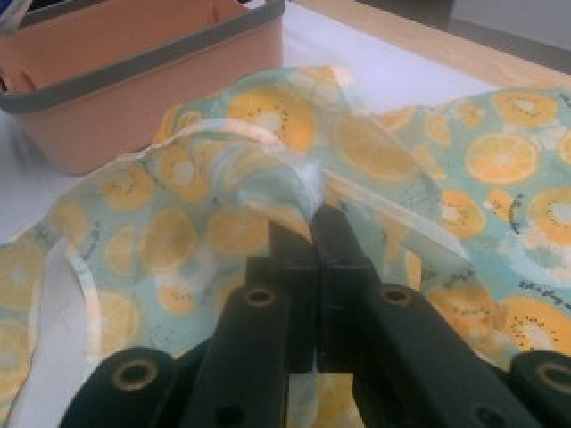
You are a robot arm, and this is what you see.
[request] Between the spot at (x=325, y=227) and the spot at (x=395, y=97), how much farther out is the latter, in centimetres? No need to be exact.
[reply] Roughly 29 centimetres
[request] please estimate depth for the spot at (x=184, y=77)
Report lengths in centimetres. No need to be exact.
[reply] Roughly 33 centimetres
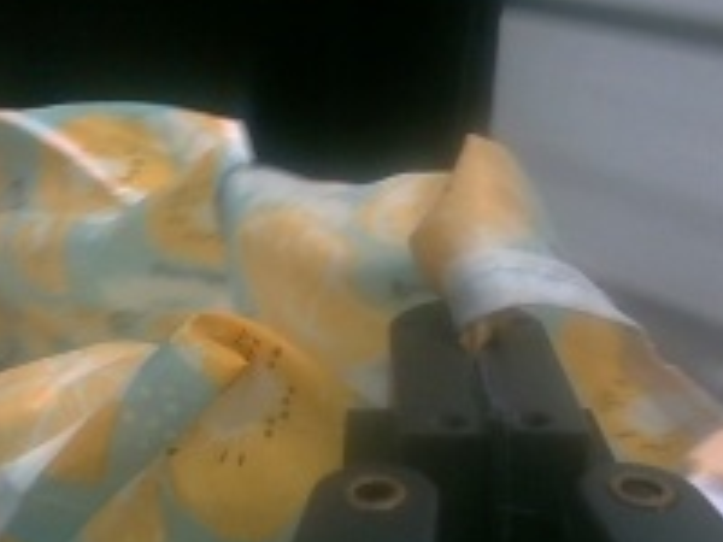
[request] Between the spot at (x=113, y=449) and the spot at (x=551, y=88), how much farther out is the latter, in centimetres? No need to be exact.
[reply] Roughly 173 centimetres
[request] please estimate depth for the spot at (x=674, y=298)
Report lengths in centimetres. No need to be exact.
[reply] Roughly 188 centimetres
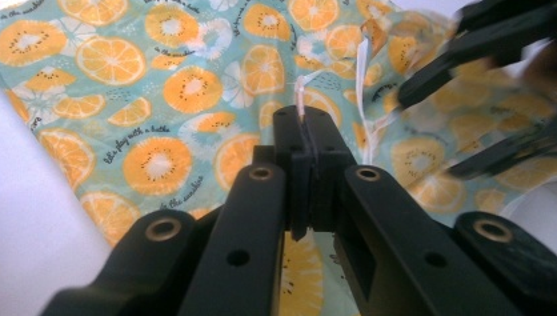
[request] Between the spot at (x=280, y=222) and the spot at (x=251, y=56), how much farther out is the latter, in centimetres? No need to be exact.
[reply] Roughly 18 centimetres
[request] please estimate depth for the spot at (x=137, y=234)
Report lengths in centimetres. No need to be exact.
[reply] Roughly 6 centimetres
